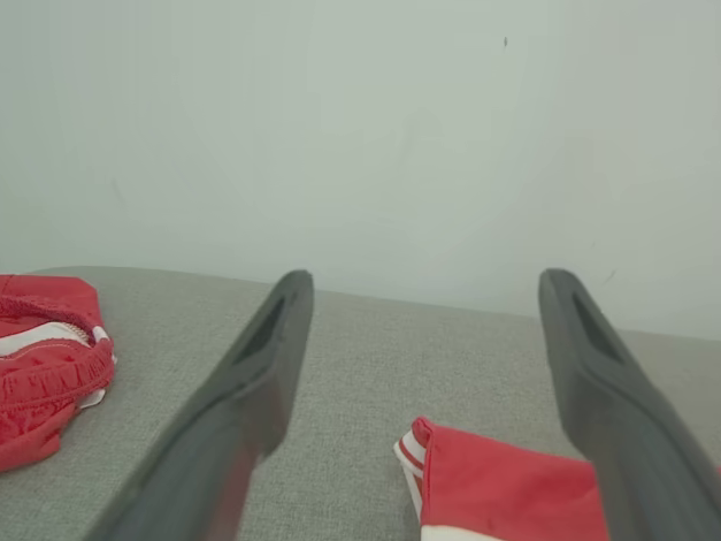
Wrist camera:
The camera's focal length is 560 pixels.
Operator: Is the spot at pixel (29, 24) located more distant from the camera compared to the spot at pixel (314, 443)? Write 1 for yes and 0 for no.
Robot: 1
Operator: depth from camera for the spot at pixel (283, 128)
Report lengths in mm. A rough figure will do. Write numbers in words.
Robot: Six hundred thirty millimetres.
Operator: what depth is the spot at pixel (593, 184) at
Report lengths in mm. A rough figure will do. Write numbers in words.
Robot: Six hundred twenty-two millimetres.
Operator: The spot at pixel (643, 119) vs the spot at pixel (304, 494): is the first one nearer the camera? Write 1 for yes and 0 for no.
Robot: 0
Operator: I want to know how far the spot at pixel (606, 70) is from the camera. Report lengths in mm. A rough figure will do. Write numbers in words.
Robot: Five hundred eighty millimetres.
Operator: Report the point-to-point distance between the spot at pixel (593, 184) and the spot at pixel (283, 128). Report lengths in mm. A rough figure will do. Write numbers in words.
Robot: Three hundred fifty-nine millimetres.
